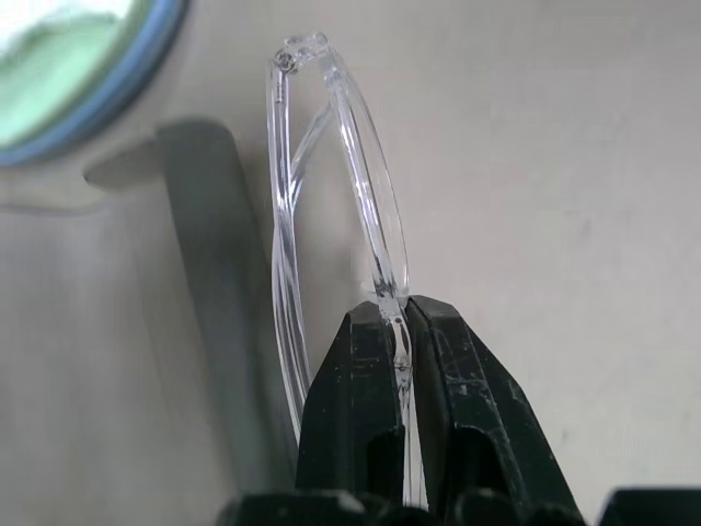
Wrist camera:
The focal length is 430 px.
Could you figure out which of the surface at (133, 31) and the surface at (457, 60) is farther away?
The surface at (133, 31)
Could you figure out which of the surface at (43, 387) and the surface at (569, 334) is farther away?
The surface at (43, 387)
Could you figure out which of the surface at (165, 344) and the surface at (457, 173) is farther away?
The surface at (165, 344)
